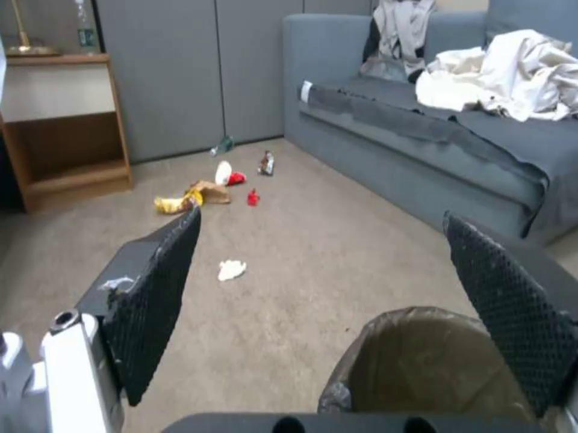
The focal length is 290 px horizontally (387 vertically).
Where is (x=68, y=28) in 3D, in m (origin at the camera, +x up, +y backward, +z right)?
(0.627, -1.240, -0.935)

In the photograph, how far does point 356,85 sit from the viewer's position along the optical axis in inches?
57.84

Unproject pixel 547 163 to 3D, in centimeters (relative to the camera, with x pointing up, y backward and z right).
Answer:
(11.3, -71.9, 64.5)

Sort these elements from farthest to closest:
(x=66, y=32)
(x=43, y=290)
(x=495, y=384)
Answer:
(x=66, y=32) → (x=43, y=290) → (x=495, y=384)

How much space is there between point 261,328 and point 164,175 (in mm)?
992

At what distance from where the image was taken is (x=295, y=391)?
574 millimetres

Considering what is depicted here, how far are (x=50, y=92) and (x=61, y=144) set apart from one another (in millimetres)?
303

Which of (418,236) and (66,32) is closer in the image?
(418,236)

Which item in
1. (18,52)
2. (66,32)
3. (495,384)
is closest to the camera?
(495,384)

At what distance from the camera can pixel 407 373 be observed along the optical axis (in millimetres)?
364

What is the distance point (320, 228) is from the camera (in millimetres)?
1046

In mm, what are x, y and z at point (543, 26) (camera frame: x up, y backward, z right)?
(572, -1119, 988)

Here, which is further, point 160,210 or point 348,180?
point 348,180

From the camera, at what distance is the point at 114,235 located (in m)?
1.013

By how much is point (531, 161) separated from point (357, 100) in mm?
648

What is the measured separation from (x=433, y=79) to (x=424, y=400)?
111.3 cm

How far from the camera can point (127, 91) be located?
1434 millimetres

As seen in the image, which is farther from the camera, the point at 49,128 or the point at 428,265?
the point at 49,128

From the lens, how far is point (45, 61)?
0.995m

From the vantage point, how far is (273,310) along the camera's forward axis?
0.740 metres

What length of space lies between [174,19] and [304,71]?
2.281ft

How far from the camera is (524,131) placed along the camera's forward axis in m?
0.869

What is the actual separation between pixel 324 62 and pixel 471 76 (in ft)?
2.624
